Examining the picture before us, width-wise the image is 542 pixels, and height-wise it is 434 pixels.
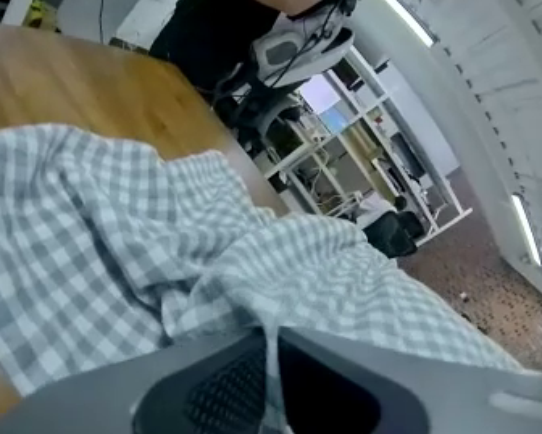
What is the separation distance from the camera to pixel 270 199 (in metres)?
0.44

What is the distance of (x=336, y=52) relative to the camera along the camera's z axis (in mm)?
720

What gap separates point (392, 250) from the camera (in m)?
2.05

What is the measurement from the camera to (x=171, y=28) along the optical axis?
1.864 feet

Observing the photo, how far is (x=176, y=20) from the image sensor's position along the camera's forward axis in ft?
1.83

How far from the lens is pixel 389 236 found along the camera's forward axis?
201.7 centimetres

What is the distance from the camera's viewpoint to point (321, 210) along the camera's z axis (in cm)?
290.3

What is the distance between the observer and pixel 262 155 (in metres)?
2.40

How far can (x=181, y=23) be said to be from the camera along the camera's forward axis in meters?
0.56
